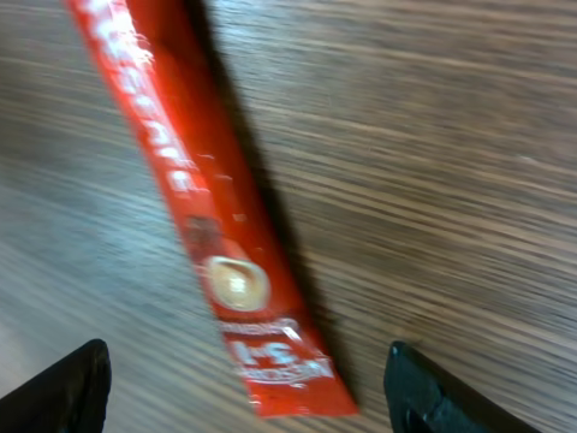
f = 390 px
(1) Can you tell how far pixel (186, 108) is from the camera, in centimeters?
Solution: About 8.4 cm from the camera.
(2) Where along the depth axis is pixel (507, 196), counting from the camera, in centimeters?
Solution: I'd say 7.9 cm.
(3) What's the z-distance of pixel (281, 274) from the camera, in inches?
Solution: 3.8 in, roughly.
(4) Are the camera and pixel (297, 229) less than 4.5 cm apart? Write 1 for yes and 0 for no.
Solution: 0
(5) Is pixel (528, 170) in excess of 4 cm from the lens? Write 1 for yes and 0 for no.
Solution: 1
